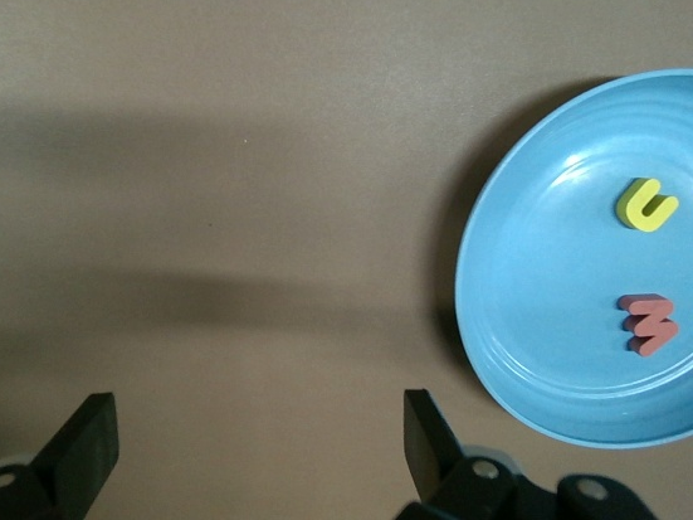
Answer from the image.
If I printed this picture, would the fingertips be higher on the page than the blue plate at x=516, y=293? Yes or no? no
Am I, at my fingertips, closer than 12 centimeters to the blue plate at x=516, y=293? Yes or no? no
